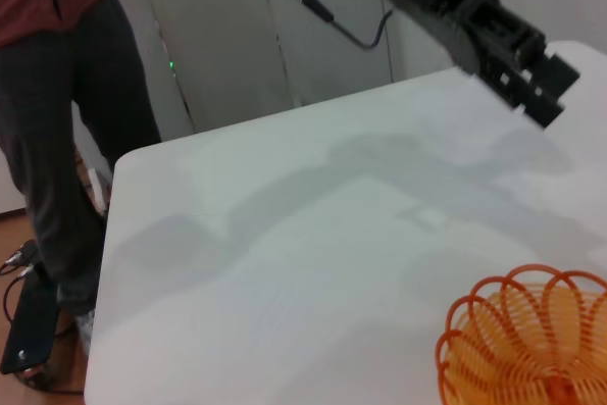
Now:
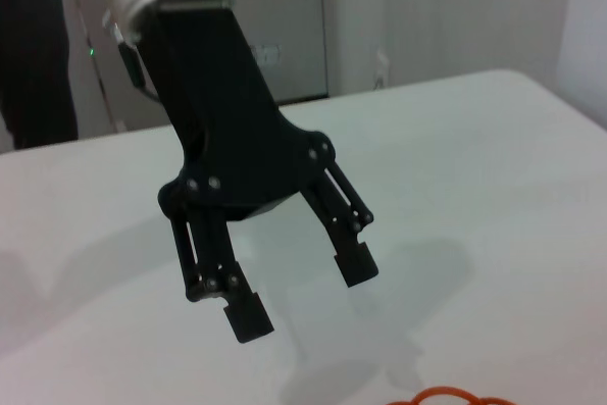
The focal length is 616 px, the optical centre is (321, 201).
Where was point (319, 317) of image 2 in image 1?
[419, 242]
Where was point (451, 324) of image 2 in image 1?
[533, 240]
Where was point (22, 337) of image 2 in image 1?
[184, 268]
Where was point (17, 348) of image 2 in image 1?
[182, 276]
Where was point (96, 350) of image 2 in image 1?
[243, 274]
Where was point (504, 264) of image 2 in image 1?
[578, 193]
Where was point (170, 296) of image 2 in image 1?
[294, 234]
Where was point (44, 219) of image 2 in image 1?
[183, 187]
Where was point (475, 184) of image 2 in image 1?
[548, 133]
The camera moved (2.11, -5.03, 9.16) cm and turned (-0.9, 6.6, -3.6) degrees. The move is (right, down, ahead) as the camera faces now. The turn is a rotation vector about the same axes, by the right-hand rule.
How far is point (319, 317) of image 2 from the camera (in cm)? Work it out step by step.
Match in image 1: (419, 242)
Lens distortion: small
Without the rotation = (419, 242) rotated by (0.9, -6.6, 3.6) degrees = (345, 236)
Shift in y = 236 - 317 = -81 px
Pixels from centre = 236 - 201 = 35 px
Depth = (focal length * move down - pixels from centre * move ahead) / shift = (616 * (-5.03) - 35 * 9.16) / (-81) = (-3098.48 - 320.6) / (-81) = -3419.08 / (-81) = 42.2 cm
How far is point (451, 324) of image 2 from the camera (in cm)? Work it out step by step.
Match in image 1: (533, 240)
Lens distortion: small
Without the rotation = (533, 240) rotated by (0.9, -6.6, 3.6) degrees = (454, 240)
Shift in y = 240 - 324 = -84 px
Pixels from centre = 240 - 201 = 39 px
Depth = (focal length * move down - pixels from centre * move ahead) / shift = (616 * (-5.03) - 39 * 9.16) / (-84) = (-3098.48 - 357.24) / (-84) = -3455.72 / (-84) = 41.1 cm
